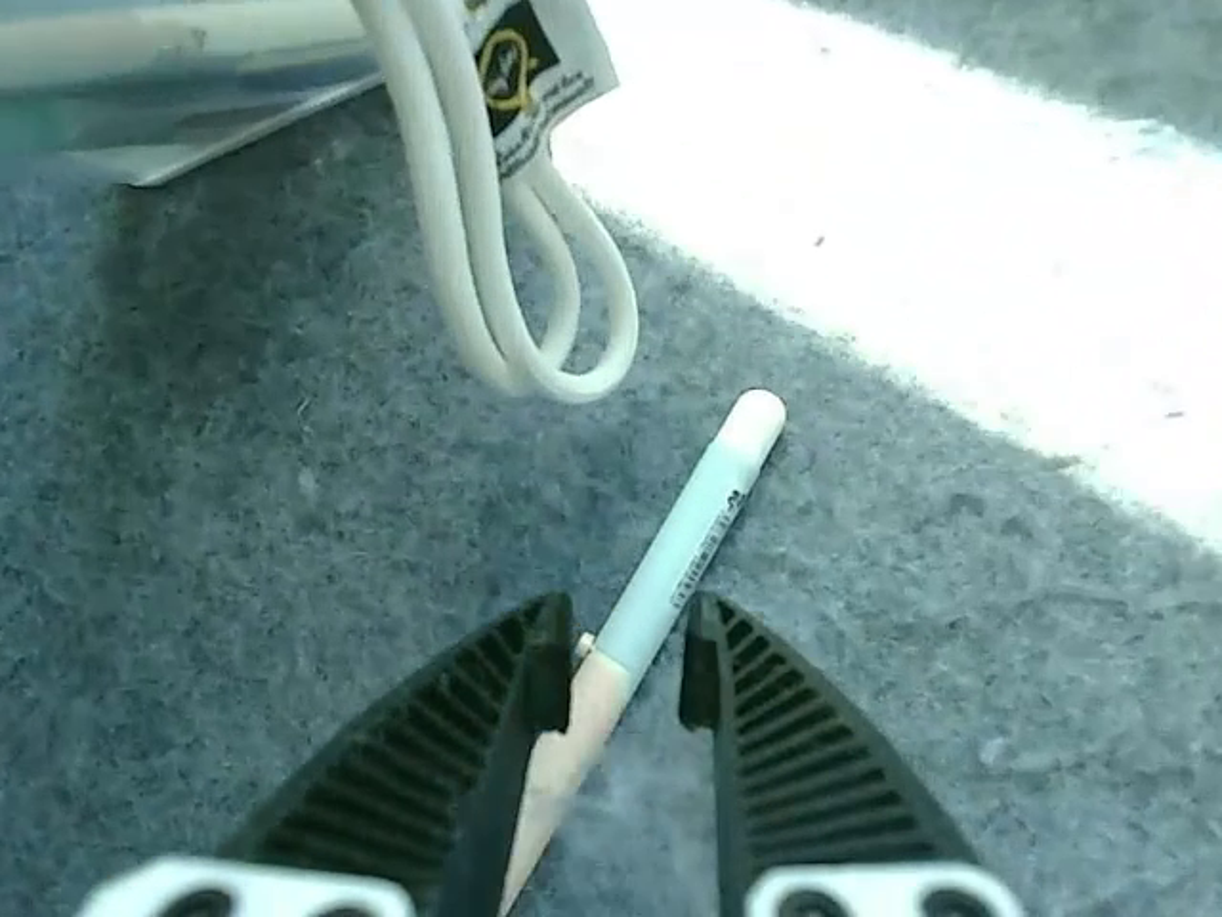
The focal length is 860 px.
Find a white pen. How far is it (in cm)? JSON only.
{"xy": [621, 654], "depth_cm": 17.3}
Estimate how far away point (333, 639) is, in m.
0.20
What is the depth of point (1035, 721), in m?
0.16
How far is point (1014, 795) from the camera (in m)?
0.16
